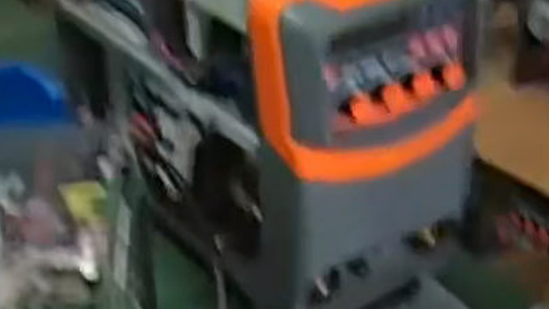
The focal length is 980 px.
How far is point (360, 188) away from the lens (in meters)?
0.813

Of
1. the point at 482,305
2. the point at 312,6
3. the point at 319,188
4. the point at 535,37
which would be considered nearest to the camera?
the point at 312,6

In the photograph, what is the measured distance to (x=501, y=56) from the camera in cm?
193.3

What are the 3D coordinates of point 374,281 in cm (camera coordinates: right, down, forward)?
(9.1, 11.4, 87.7)

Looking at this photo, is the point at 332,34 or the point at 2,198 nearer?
the point at 332,34

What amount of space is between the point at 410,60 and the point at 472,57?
67 millimetres

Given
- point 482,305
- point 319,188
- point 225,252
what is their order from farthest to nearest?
point 482,305 > point 225,252 > point 319,188

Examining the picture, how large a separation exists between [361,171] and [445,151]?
0.095 metres

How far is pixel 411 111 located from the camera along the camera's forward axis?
77.7cm

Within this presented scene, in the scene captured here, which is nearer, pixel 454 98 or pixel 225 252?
pixel 454 98

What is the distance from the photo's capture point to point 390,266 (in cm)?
87.9

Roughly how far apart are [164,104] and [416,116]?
0.266m

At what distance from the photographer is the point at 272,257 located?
834 mm

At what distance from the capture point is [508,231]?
1765 mm

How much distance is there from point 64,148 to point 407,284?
33.1cm

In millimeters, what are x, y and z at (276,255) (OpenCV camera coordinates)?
(2, 86, 830)

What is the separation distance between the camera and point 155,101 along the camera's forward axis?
3.097ft

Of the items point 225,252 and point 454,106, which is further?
point 225,252

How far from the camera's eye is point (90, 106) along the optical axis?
1131 mm

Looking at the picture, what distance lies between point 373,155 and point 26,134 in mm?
278

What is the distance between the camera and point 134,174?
2.698 ft

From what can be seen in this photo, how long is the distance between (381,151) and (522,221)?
1021mm

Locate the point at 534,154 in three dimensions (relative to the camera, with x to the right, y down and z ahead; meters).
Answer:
(0.513, -0.001, 1.918)
